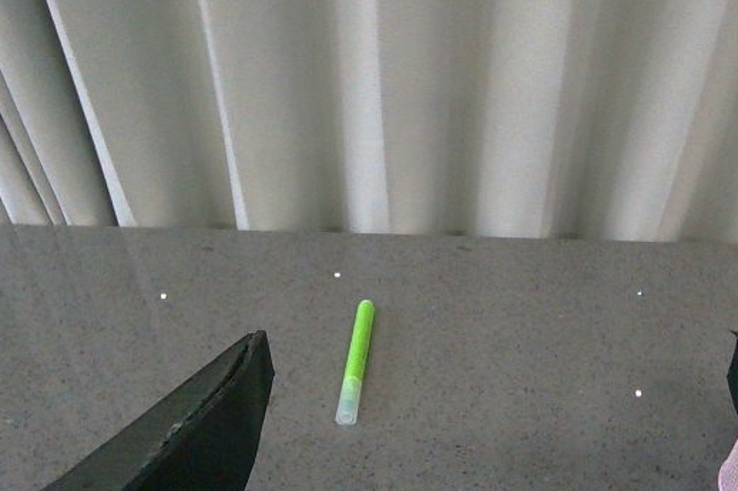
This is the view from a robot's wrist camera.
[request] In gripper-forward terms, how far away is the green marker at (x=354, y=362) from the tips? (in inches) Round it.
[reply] About 11in along the axis.
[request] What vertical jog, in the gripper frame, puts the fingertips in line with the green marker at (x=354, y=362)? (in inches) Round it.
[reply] The gripper should go 10in down.
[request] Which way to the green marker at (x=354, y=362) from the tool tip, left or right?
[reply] left
